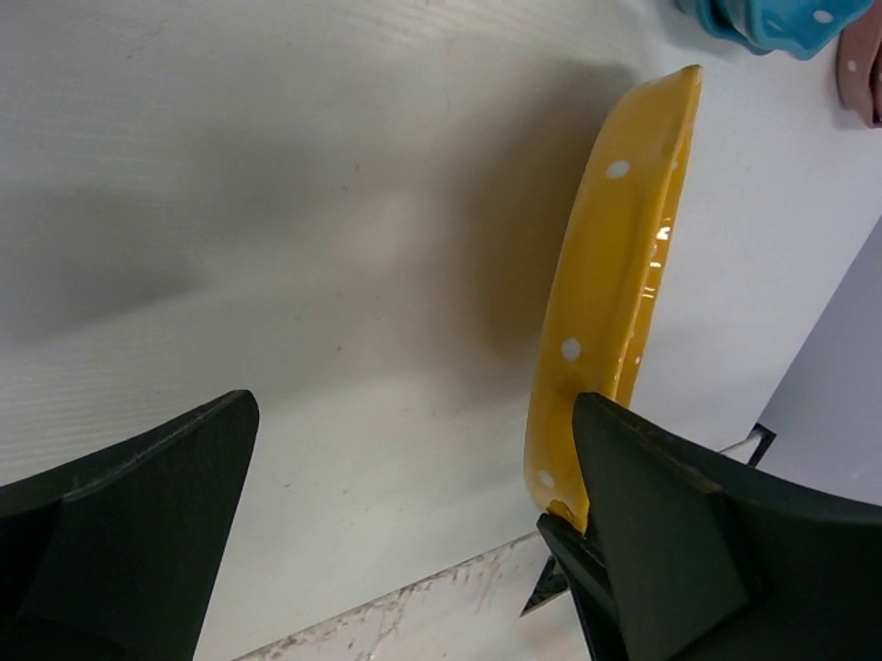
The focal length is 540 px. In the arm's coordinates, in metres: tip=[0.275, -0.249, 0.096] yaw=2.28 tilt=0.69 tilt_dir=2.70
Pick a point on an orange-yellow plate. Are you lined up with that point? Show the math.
Orange-yellow plate: pixel (607, 276)
Where the gripper would land, going straight down: (298, 291)
Gap right in the picture ≈ 0.062 m
Gap up in the picture ≈ 0.025 m
Picture right, in the arm's axes = (cos(yaw), sin(yaw)) = (cos(2.28), sin(2.28)) = (-0.651, 0.759)
Picture up, in the arm's axes = (-sin(yaw), cos(yaw)) = (-0.759, -0.651)
Move = gap right * picture right + gap up * picture up = 0.062 * (-0.651, 0.759) + 0.025 * (-0.759, -0.651) = (-0.059, 0.031) m
Goal = tip + move = (0.275, -0.249) + (-0.059, 0.031) = (0.216, -0.218) m
Distance to move = sqrt((-0.059)^2 + 0.031^2) = 0.067 m
Lined up (within 0.02 m)? 0.067 >= 0.02, so no
